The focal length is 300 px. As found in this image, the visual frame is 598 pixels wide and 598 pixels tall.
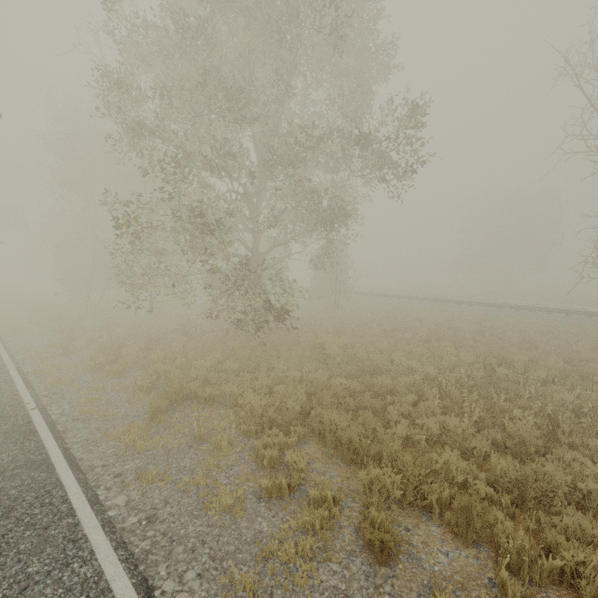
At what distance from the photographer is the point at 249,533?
4.14 metres

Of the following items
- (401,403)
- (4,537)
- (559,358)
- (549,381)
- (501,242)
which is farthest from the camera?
(501,242)

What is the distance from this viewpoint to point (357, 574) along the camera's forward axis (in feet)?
11.9

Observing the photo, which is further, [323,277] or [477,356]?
[323,277]

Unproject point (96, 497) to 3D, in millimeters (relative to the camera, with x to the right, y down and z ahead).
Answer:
(-3111, 3053, 4598)

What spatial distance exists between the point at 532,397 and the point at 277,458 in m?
7.74

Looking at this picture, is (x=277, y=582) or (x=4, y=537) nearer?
(x=277, y=582)

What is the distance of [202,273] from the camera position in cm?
1260

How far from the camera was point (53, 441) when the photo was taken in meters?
5.82

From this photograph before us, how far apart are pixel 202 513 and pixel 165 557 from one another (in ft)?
2.39

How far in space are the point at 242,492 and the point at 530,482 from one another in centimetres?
463

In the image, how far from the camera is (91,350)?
11930 mm

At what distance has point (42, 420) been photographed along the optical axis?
658 centimetres

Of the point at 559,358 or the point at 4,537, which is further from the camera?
the point at 559,358

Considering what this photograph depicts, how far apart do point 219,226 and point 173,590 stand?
7.53 metres

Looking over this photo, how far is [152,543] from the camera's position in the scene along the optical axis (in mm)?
3936

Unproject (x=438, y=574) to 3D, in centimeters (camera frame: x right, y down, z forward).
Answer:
(171, 336, 365)

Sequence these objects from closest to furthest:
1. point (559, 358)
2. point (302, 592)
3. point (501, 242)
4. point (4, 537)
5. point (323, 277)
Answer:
point (302, 592) < point (4, 537) < point (559, 358) < point (323, 277) < point (501, 242)

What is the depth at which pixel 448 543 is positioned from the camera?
4.07 m

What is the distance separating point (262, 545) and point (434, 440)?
440 centimetres

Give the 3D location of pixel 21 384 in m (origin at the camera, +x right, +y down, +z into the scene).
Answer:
(-7.74, 2.39, 8.35)

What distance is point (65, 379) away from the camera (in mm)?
8859
